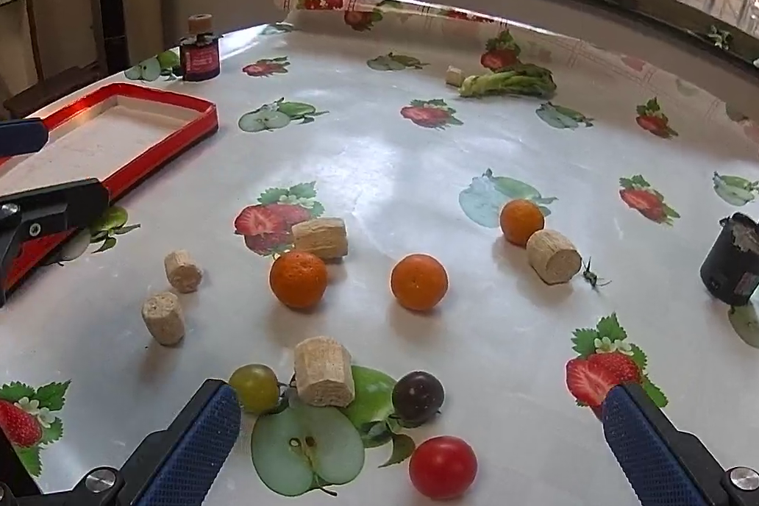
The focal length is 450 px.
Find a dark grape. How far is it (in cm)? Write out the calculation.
Pixel: (417, 396)
Edges: (397, 418), (436, 379)
Size in pixels = sqrt((436 - 397)^2 + (418 - 379)^2) = 55 px
True size ≈ 2.9 cm
Distance from the camera = focal length * true size / size in pixels = 450 * 2.9 / 55 = 23.7 cm
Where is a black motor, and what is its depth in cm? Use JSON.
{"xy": [740, 264], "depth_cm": 31.4}
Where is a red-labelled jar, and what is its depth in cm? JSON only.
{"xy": [200, 54], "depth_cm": 52.6}
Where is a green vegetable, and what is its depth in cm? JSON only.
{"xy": [507, 84], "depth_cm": 59.6}
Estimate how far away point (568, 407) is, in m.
0.250
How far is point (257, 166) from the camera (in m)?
0.395
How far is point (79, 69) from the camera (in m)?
1.361
